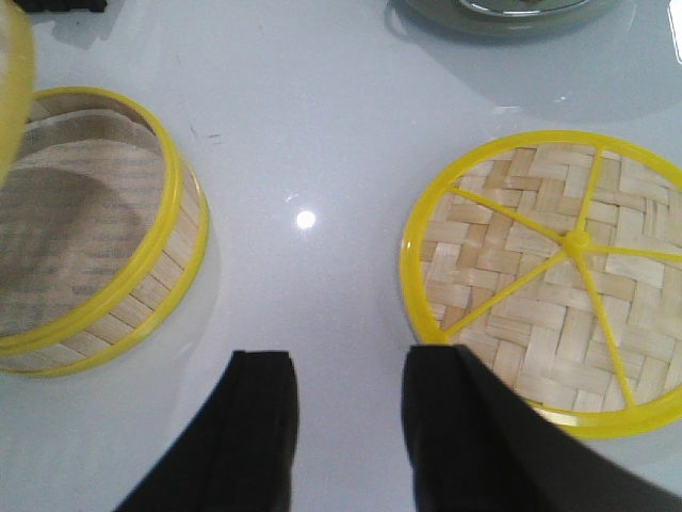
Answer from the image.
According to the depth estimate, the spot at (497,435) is 0.076 m from the camera.
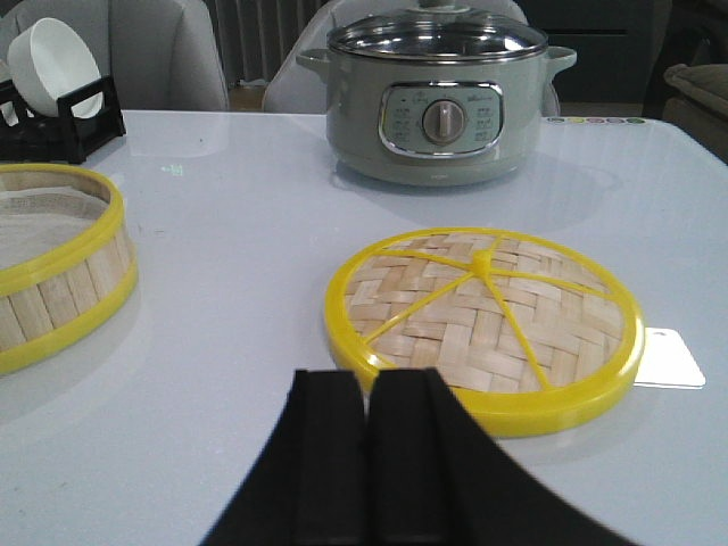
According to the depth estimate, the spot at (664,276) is 0.464 m from the camera.
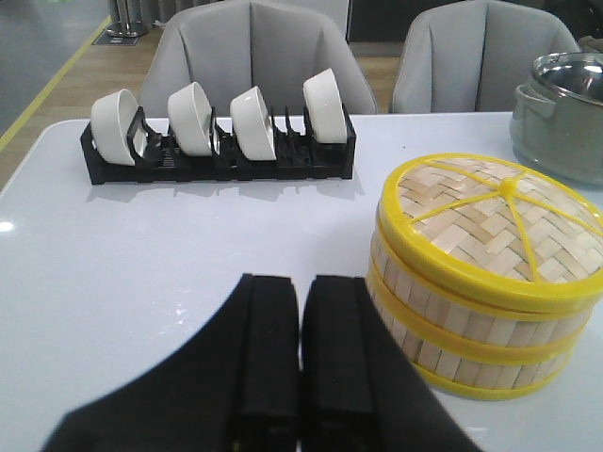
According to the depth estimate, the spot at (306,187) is 0.721 m from the camera.
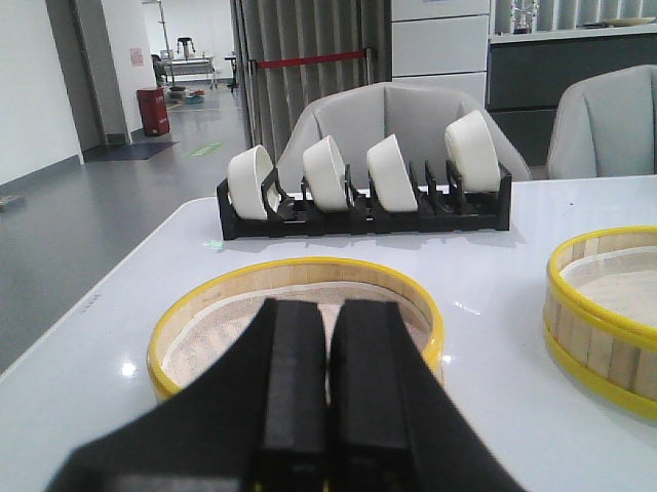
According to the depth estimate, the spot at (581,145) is 0.981 m from the camera.
